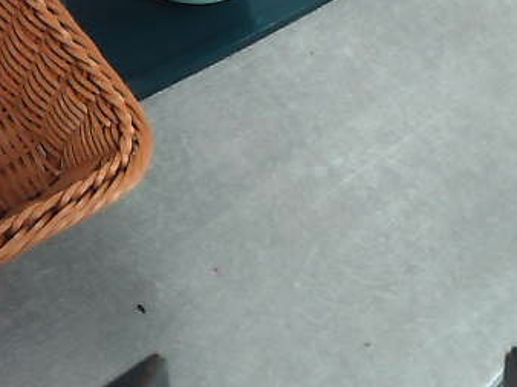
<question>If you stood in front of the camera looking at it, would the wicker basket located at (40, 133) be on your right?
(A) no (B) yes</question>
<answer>B</answer>
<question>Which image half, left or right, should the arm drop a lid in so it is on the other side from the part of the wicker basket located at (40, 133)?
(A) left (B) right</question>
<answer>B</answer>
